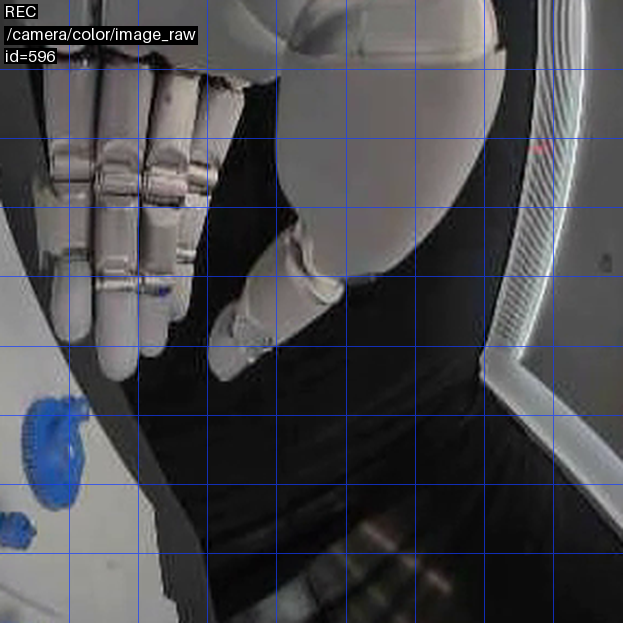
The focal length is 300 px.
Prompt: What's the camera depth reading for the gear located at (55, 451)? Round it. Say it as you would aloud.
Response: thirteen centimetres

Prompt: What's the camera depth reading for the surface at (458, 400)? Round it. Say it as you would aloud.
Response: one hundred seventy-six centimetres

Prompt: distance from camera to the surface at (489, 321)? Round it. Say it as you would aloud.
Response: one hundred sixty-five centimetres

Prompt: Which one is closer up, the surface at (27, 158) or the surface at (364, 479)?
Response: the surface at (27, 158)

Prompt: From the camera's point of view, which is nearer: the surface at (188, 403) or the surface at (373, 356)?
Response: the surface at (188, 403)

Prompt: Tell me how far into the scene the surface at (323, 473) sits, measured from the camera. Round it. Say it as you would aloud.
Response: one hundred twenty-nine centimetres

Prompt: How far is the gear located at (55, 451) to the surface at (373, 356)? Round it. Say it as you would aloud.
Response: one hundred seven centimetres

